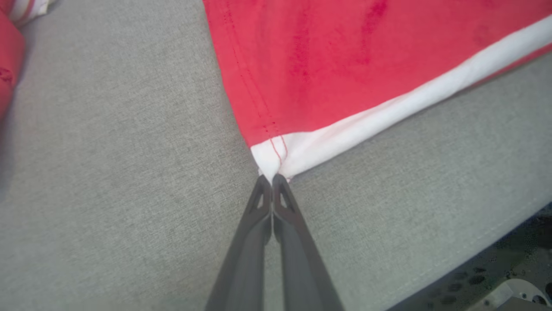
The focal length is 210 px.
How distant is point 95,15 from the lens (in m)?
0.151

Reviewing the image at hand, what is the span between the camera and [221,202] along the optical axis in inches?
4.82

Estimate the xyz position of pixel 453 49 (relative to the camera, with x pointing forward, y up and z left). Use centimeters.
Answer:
(14.0, 8.1, -12.3)

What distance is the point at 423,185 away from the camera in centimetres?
13.7

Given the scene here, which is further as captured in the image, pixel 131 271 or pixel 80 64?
pixel 80 64

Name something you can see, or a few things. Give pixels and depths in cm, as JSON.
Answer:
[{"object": "garment", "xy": [345, 69], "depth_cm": 13.8}]

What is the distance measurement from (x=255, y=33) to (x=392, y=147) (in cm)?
11.7

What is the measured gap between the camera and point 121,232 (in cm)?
11.4

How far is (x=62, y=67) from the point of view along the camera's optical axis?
13.7cm

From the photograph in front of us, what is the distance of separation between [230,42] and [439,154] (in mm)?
159

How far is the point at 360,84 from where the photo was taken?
137mm

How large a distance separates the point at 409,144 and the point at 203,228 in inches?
5.61

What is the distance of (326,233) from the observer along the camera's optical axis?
127 millimetres

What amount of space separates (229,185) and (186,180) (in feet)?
0.083

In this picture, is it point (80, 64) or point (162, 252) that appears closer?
point (162, 252)

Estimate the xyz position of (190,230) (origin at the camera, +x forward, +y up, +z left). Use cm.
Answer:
(11.8, -3.6, 4.8)

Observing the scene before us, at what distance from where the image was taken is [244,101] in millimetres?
131
